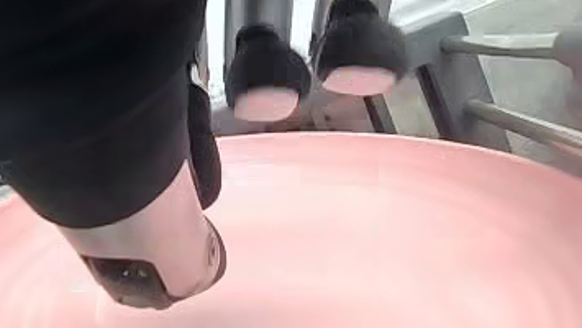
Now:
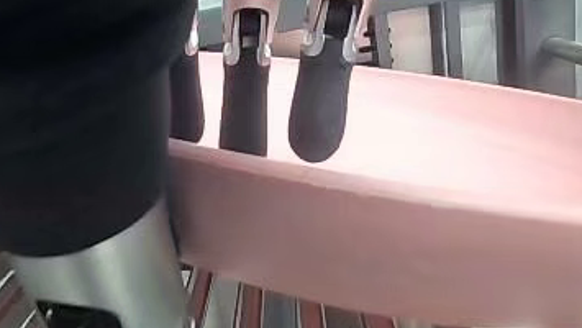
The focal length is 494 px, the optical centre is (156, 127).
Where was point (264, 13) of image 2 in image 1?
moved
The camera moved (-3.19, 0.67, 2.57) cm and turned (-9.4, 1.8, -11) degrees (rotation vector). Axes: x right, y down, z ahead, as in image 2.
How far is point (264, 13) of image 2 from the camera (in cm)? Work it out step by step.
In image 1: it moved, so can't triangulate
Depth: about 13.3 cm
